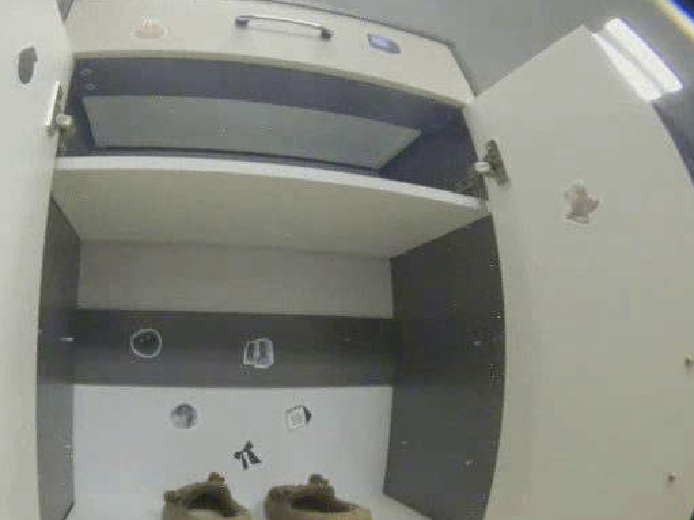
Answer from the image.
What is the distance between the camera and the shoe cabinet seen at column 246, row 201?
0.484 metres
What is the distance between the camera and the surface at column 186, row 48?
0.438 metres
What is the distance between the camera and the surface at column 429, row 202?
0.521 metres
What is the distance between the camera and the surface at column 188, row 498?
0.408 metres
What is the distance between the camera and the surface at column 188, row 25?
0.448 metres
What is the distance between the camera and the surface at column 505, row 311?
0.499 metres
